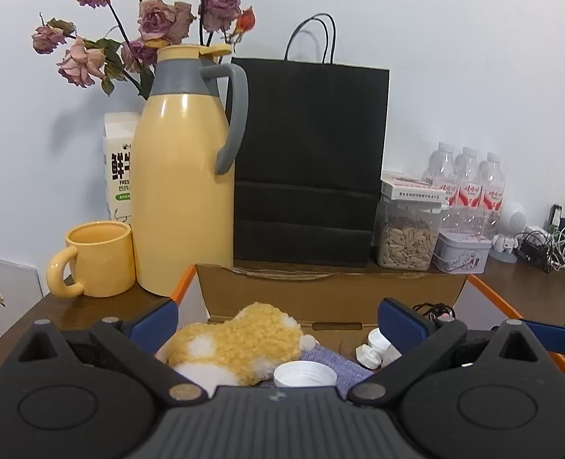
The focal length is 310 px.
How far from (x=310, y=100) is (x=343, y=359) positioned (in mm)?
372

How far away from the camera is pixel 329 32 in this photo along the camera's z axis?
1.664ft

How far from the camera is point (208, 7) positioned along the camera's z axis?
1.103 feet

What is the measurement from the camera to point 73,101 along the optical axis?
54.2cm

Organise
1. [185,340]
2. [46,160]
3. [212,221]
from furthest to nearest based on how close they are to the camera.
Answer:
1. [46,160]
2. [212,221]
3. [185,340]

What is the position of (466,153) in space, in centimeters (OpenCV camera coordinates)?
(38.0, -15.4, 55.5)

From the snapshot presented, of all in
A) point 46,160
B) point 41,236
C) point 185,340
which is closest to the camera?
point 185,340

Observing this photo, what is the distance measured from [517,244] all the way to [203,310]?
693mm

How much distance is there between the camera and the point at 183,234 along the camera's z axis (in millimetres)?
358

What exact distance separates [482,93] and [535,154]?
218 millimetres

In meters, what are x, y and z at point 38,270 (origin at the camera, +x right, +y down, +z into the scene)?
(-0.677, 0.118, 0.673)

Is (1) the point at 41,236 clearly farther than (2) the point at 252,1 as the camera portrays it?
Yes

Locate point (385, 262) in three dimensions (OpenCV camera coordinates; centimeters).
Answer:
(17.6, 5.7, 51.6)

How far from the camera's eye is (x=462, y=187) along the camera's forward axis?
553 millimetres

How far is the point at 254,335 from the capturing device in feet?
0.687

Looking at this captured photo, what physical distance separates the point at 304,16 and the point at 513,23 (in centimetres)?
51.0

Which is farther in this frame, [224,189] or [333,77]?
[333,77]

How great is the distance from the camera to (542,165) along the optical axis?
1.876 ft

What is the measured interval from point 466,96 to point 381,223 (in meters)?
0.349

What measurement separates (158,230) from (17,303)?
80.3cm

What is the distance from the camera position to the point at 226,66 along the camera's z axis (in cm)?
30.6

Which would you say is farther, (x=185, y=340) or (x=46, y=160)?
(x=46, y=160)

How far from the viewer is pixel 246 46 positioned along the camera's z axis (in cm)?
51.7
